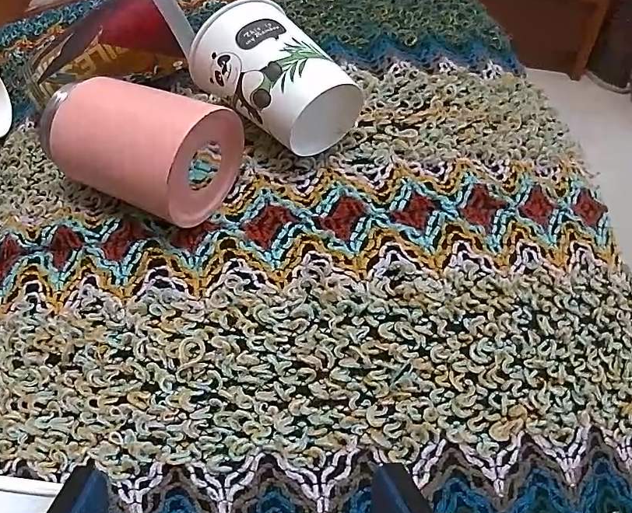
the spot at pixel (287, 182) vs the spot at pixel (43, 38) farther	the spot at pixel (43, 38)
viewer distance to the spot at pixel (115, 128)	8.5 inches
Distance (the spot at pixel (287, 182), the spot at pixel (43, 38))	12.7 inches
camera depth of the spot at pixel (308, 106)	9.2 inches
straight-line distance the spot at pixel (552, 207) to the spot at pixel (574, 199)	0.8 inches
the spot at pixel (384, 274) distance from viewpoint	9.3 inches
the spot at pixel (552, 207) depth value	10.3 inches
